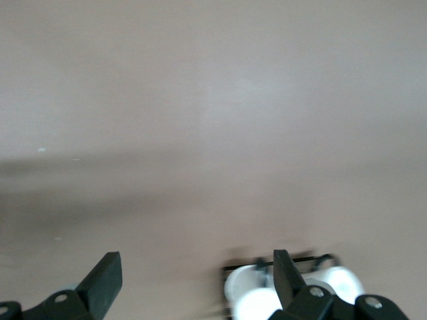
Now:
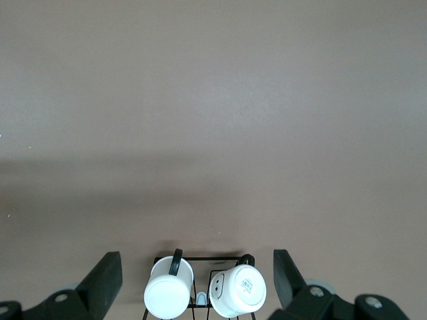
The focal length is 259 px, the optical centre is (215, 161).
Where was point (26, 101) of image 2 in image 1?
[70, 106]
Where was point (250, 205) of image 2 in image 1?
[320, 201]
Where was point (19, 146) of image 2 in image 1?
[64, 158]
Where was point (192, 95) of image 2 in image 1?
[255, 86]
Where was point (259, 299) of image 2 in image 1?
hidden
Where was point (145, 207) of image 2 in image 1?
[209, 213]
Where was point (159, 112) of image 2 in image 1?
[220, 108]
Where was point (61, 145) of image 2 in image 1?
[112, 153]
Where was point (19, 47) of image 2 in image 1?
[59, 46]
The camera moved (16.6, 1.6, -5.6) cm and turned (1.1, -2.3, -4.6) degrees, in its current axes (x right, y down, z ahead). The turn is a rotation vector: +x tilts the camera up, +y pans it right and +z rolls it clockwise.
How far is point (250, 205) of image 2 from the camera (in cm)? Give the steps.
Match in image 1: (320, 201)
Lens distortion: small
Without the rotation = (320, 201) rotated by (-1.1, 2.3, 4.6) degrees = (329, 216)
Parallax in x = 329 - 250 = 79 px
Pixels from centre = 329 - 215 = 114 px
Depth = (focal length * move right - pixels from centre * move ahead) / parallax = (259 * 16.6 - 114 * (-5.6)) / 79 = (4299.4 - (-638.4)) / 79 = 4937.8 / 79 = 62.5 cm
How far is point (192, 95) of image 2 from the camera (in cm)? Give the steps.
Match in image 1: (255, 86)
Lens distortion: small
Without the rotation = (255, 86) rotated by (-1.1, 2.3, 4.6) degrees = (271, 95)
Parallax in x = 271 - 192 = 79 px
Pixels from centre = 271 - 215 = 56 px
Depth = (focal length * move right - pixels from centre * move ahead) / parallax = (259 * 16.6 - 56 * (-5.6)) / 79 = (4299.4 - (-313.6)) / 79 = 4613 / 79 = 58.4 cm
